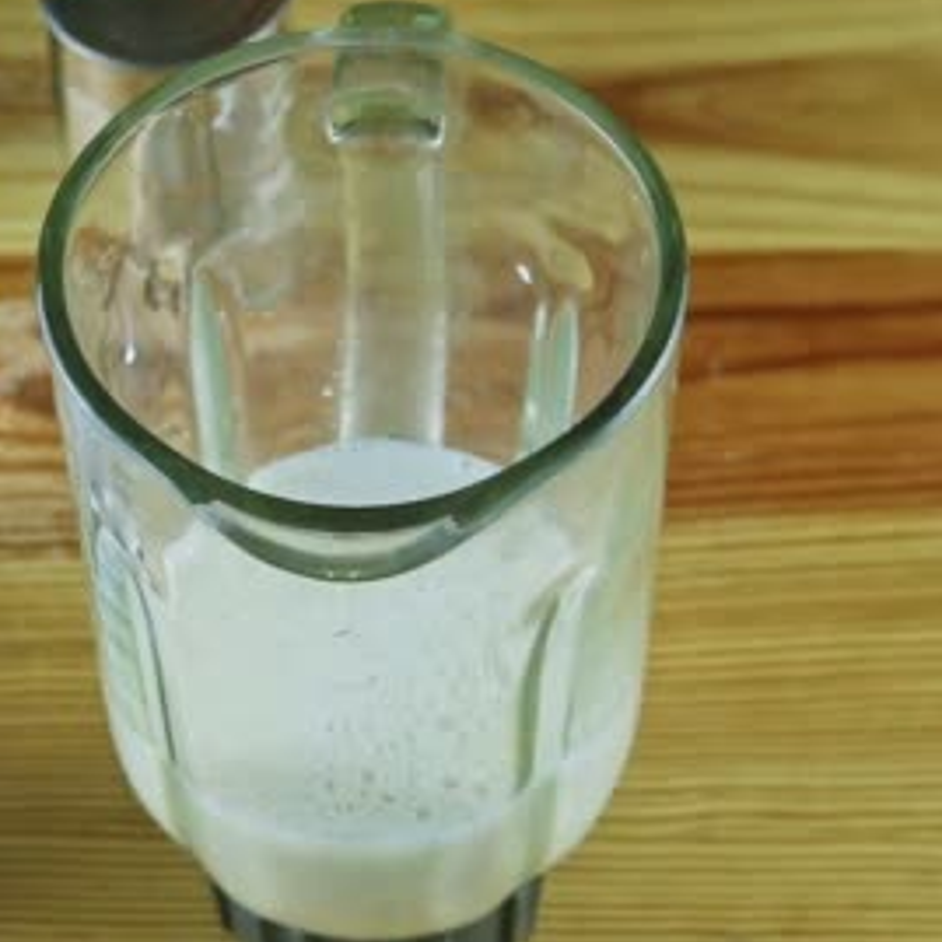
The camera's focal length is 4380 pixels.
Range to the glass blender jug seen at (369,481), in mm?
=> approx. 1044 mm
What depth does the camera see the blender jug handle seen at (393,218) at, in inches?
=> approx. 41.1 in
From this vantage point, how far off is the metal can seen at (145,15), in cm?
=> approx. 119.2 cm
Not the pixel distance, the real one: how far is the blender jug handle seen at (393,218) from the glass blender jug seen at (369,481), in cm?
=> approx. 6.3 cm
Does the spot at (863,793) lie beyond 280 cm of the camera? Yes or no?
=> no
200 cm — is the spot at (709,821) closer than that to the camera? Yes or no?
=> yes
